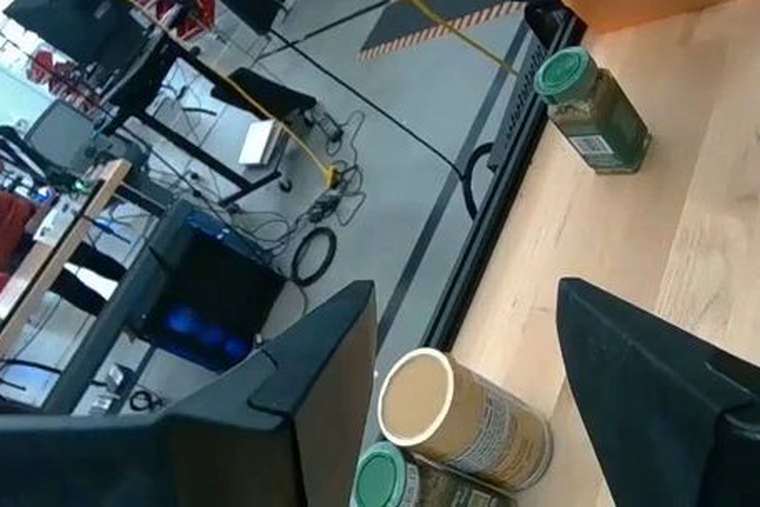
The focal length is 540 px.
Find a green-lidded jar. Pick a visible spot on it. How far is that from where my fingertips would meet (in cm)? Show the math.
Where the fingertips would meet: pixel (461, 306), depth ≈ 11.0 cm
Green-lidded jar: pixel (594, 115), depth ≈ 39.7 cm
Ahead = object depth - fingertip depth = 39.7 - 11.0 = 28.7 cm
Right of the fingertips ≈ 12.5 cm
Down from the fingertips ≈ -9.0 cm
Straight-line distance = sqrt(ahead^2 + right^2 + down^2) = sqrt(28.7^2 + 12.5^2 + (-9.0)^2) = 32.6 cm
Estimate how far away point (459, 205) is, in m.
1.955
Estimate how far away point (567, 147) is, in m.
0.502
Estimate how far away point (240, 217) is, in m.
3.274
